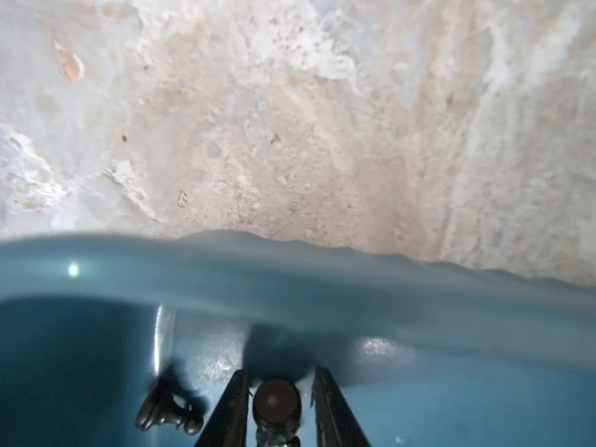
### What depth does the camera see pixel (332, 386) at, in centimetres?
About 7.8 cm.

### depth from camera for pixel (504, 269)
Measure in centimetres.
About 9.1 cm.

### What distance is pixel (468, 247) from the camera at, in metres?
About 0.090 m.

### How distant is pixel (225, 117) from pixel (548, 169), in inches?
About 4.1 in.

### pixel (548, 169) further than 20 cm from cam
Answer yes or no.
No.

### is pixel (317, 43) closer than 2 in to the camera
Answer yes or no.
No.

